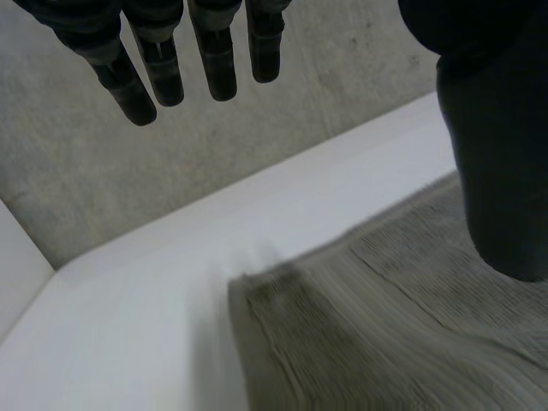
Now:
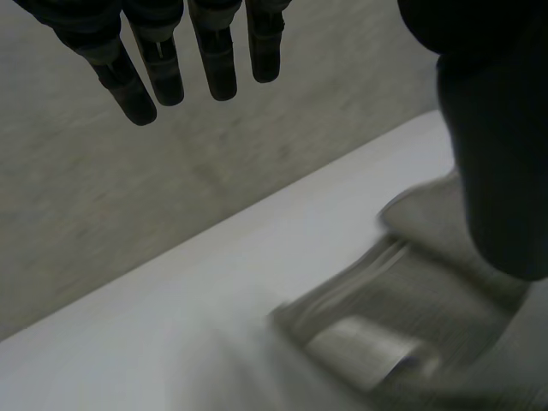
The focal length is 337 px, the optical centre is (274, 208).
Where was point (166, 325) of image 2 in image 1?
[322, 212]
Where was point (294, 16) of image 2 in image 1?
out of view
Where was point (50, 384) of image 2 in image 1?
[219, 250]
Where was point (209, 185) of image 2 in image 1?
[333, 94]
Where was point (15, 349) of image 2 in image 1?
[167, 228]
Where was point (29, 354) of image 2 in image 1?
[183, 231]
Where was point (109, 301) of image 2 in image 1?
[244, 196]
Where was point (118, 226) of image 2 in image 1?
[246, 129]
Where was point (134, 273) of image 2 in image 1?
[260, 175]
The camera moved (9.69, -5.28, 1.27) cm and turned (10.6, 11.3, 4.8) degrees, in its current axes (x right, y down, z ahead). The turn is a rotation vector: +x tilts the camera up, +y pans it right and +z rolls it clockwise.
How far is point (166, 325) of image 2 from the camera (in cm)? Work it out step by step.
Same point in image 1: (322, 212)
Lens distortion: small
Corrected for the turn = (322, 212) rotated by (-10.6, -11.3, -4.8) degrees = (258, 274)
Shift in x = 258 - 166 = 92 px
Pixels from centre = 258 - 274 = -16 px
Depth = (focal length * move right - pixels from centre * move ahead) / shift = (337 * 9.69 - (-16) * 1.27) / 92 = (3265.53 - (-20.32)) / 92 = 3285.85 / 92 = 35.7 cm
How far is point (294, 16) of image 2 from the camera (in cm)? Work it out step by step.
Same point in image 1: out of view, so can't triangulate
Depth ≈ 71.5 cm
